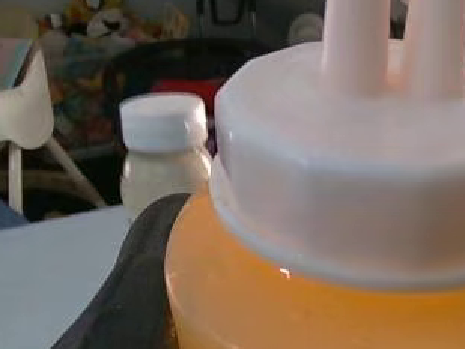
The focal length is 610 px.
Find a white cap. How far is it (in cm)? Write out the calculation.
Position in the image: (158, 122)
Opposite edges: (122, 123), (205, 123)
Size in pixels = 205 - 122 = 83 px
True size ≈ 4.0 cm
Distance from the camera = focal length * true size / size in pixels = 610 * 4.0 / 83 = 29.4 cm
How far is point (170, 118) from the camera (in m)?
0.279
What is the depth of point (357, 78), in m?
0.062
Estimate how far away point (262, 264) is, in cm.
6.1
